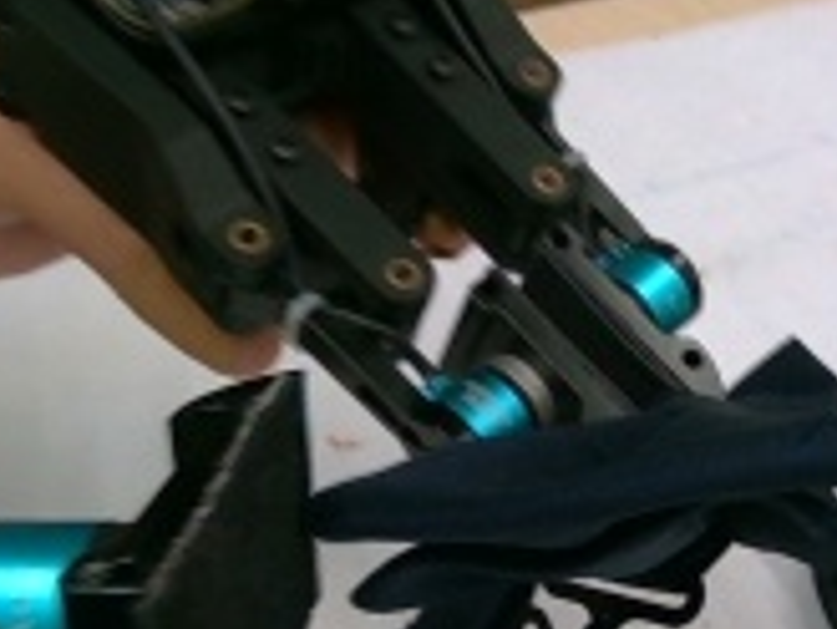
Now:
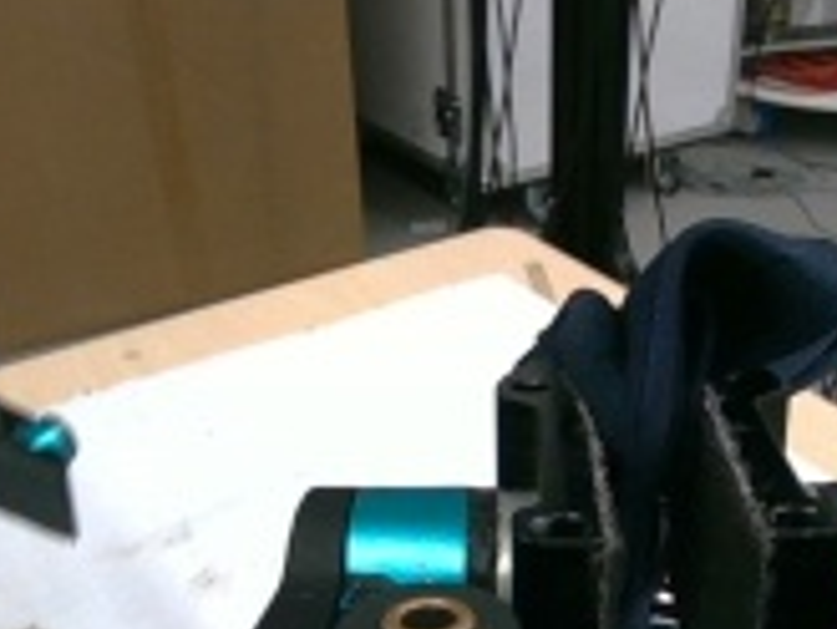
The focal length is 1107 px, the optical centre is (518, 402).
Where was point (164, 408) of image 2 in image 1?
hidden
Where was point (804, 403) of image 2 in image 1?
out of view
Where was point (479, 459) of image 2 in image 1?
out of view
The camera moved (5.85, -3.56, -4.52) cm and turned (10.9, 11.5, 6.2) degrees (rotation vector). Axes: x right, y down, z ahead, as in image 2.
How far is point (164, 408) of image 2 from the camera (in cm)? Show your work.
Match in image 1: hidden, so can't triangulate
Estimated depth ≈ 56.8 cm
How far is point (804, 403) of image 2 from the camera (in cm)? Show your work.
Match in image 1: out of view, so can't triangulate
Estimated depth ≈ 59.6 cm
